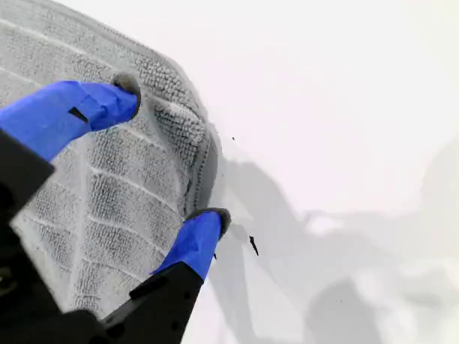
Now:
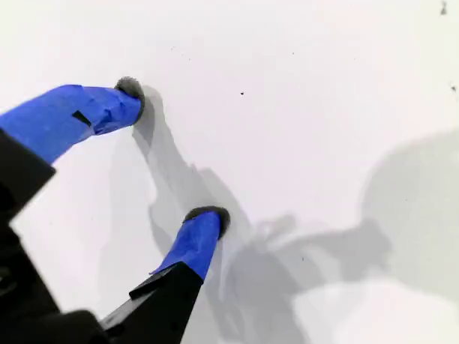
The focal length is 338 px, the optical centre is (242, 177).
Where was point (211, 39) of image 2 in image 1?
out of view
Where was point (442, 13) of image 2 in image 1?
out of view
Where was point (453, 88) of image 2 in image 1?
out of view
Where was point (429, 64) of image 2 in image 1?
out of view
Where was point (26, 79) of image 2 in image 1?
out of view
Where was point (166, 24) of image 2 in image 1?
out of view
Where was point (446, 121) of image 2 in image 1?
out of view
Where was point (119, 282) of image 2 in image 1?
out of view
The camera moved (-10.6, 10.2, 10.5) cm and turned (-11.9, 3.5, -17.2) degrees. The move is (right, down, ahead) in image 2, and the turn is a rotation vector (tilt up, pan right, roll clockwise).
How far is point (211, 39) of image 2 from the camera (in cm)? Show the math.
Match in image 1: out of view, so can't triangulate
Depth ≈ 11.8 cm
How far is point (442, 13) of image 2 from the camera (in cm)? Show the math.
Match in image 1: out of view, so can't triangulate
Depth ≈ 8.9 cm
